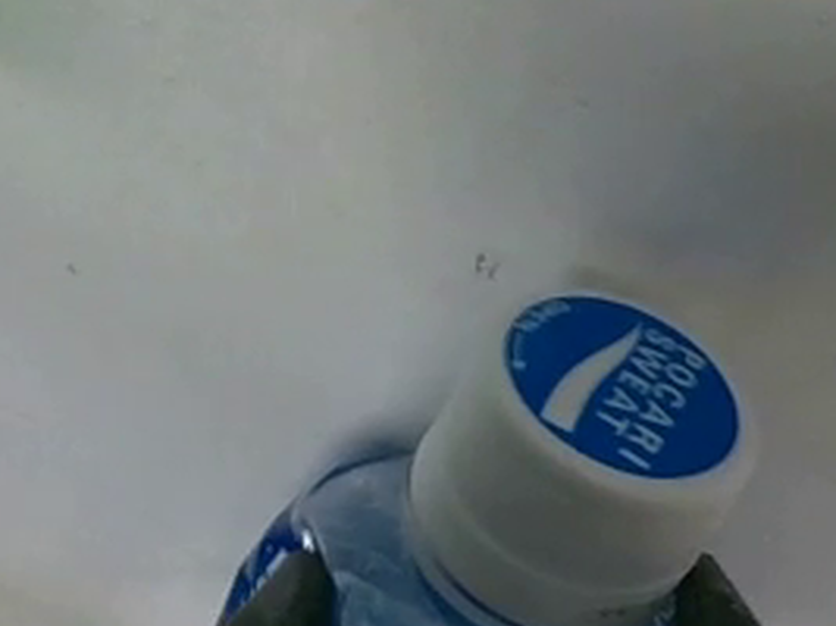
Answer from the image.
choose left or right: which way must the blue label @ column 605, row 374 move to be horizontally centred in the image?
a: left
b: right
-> a
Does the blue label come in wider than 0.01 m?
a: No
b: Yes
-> b
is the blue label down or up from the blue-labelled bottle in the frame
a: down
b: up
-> b
